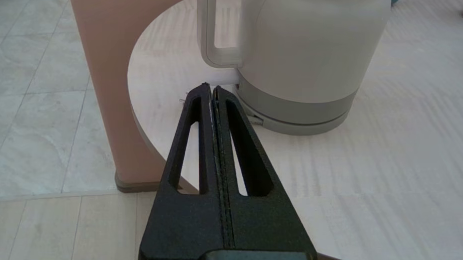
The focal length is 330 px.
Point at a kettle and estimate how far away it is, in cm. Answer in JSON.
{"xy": [312, 28], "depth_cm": 28.1}
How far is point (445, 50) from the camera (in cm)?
48.5
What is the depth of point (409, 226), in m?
0.280
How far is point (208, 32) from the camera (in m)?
0.322
